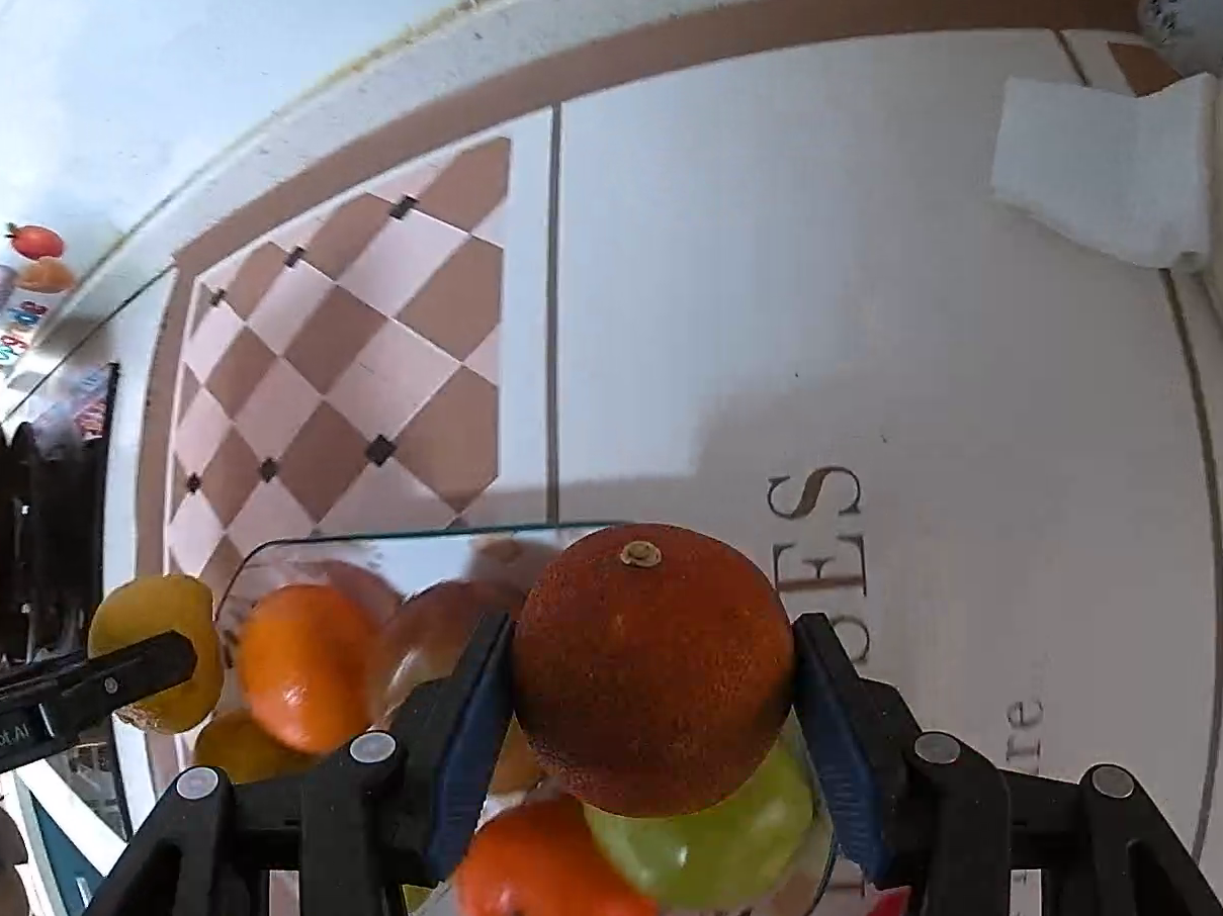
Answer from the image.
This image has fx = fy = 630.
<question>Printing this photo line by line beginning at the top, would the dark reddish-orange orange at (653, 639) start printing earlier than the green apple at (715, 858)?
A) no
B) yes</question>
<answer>B)</answer>
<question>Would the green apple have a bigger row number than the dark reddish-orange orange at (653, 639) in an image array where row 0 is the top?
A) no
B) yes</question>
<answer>B)</answer>
